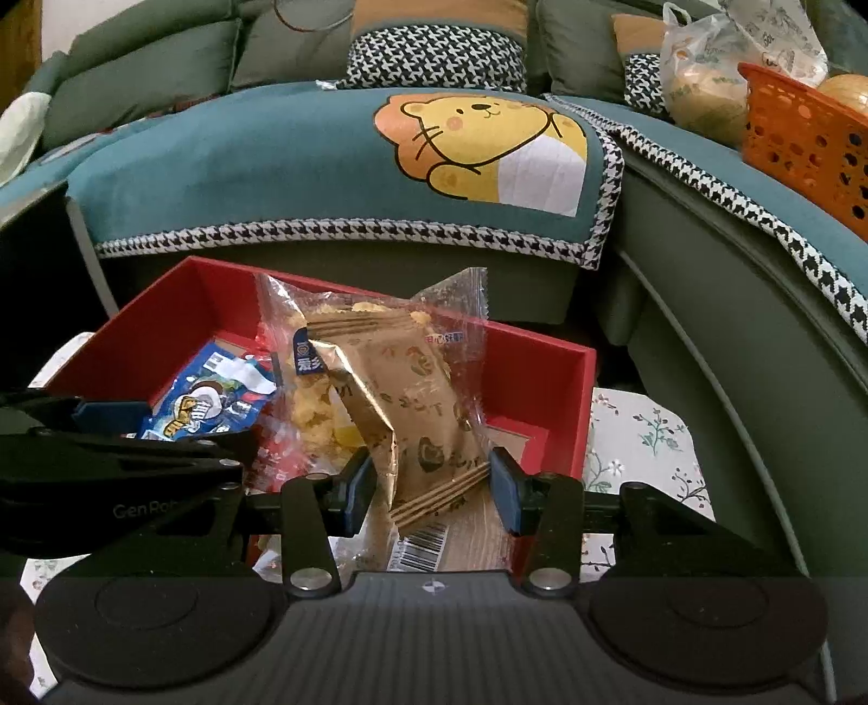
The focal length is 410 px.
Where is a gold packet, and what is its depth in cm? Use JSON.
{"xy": [390, 375], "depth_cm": 14.6}
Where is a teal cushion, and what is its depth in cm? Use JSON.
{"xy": [185, 67], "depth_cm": 72.6}
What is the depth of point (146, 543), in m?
0.054
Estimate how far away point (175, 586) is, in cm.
4.6
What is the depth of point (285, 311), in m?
0.153
